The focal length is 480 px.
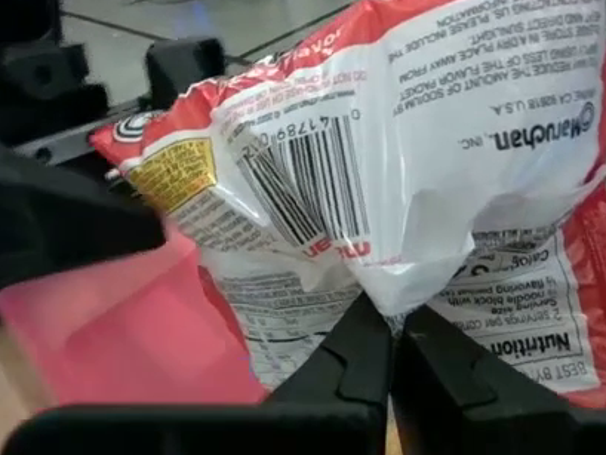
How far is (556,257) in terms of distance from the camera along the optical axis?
0.097m

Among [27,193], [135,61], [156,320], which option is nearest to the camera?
[27,193]

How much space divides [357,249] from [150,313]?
369 millimetres

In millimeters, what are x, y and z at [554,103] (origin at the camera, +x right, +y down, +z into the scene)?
(42, -21, 77)

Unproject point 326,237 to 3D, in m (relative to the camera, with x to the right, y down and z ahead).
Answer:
(0.005, 0.002, 0.095)

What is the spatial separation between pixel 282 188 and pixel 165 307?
14.00 inches

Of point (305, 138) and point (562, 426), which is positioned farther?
point (305, 138)

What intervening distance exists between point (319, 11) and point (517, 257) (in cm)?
407.8

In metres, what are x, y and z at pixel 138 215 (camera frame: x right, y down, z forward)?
(-0.042, -0.003, 0.128)

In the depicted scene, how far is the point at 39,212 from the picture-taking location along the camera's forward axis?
134mm

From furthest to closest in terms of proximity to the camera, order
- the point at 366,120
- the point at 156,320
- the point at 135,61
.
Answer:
the point at 135,61 → the point at 156,320 → the point at 366,120

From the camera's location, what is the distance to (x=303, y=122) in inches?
3.47

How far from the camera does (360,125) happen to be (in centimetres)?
8.5

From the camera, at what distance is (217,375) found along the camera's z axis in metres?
0.358

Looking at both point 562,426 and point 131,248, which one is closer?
point 562,426

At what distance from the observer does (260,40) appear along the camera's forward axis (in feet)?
11.473

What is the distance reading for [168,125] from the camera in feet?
0.354

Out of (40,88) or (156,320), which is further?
(156,320)

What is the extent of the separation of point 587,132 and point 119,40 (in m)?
4.610

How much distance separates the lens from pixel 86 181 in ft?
0.448

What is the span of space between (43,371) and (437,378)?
12.21 inches

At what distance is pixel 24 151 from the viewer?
176mm

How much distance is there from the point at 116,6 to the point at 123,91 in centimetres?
229.1
